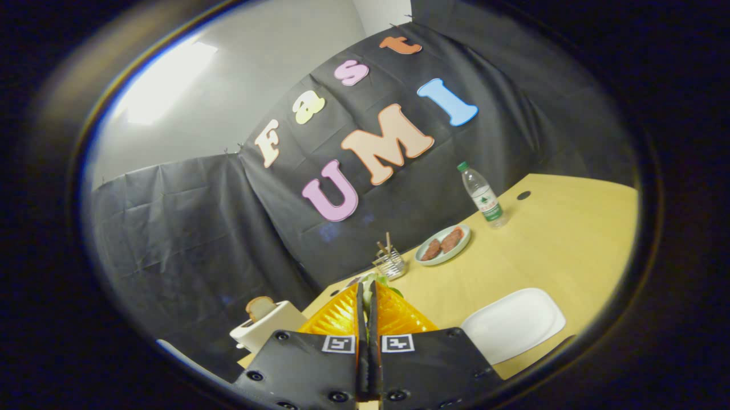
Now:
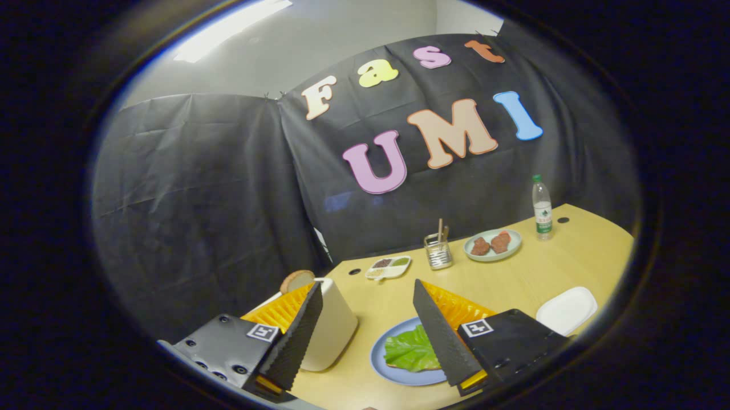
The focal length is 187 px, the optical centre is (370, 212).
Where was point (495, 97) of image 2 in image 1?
[419, 91]
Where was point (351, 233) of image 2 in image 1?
[331, 259]
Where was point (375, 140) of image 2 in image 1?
[322, 173]
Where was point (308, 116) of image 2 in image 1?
[265, 164]
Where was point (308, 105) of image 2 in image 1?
[263, 153]
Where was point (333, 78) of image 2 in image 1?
[275, 122]
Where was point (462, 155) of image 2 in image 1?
[400, 163]
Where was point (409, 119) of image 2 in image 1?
[343, 145]
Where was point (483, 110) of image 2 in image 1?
[410, 110]
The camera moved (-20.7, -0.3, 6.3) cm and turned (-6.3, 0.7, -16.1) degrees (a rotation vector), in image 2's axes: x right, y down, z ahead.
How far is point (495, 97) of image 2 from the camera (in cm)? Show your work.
Same point in image 1: (419, 91)
Lens distortion: too large to triangulate
Estimated depth ≈ 59.6 cm
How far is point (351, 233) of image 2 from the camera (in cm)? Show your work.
Same point in image 1: (331, 259)
Lens distortion: too large to triangulate
Estimated depth ≈ 101.7 cm
